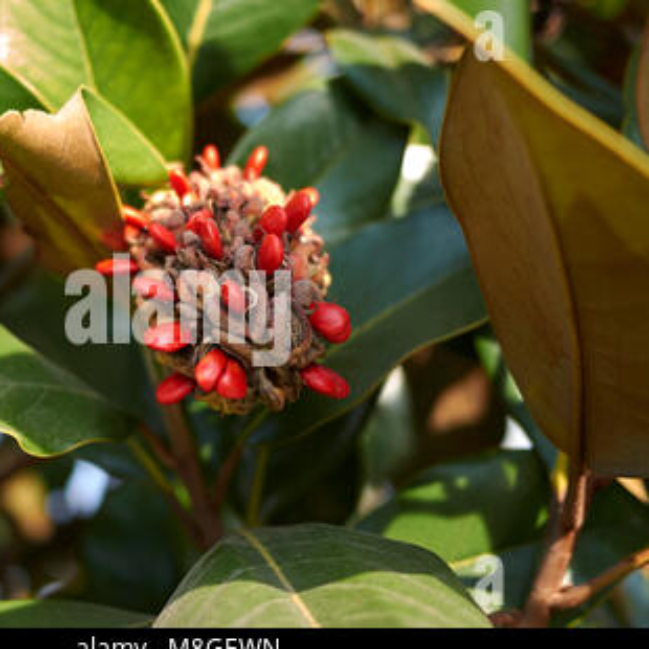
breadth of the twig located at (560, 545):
0.7 centimeters
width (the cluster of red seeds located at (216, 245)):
5.7 centimeters
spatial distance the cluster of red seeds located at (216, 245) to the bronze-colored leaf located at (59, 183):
5.0 centimeters
